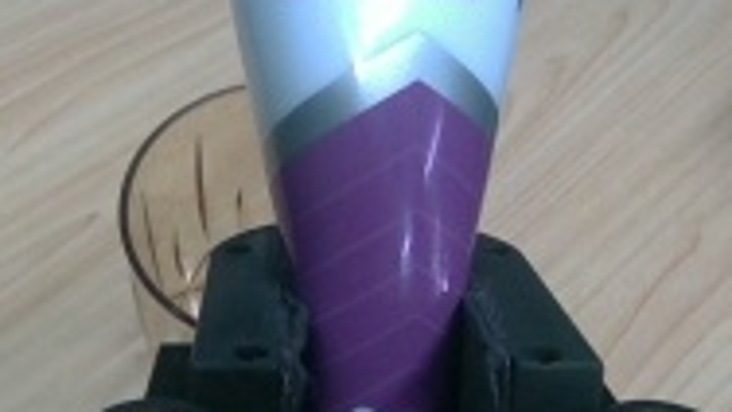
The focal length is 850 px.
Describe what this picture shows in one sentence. A black gripper holds a shiny purple, silver and white tube, with a clear amber cup behind it on a light wood-grain surface.
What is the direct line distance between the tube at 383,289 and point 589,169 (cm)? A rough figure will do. 28
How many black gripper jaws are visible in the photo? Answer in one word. Two
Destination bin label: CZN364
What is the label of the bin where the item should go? The item should go in the bin labelled CZN364.
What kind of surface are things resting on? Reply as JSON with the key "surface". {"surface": "light wood-grain surface"}
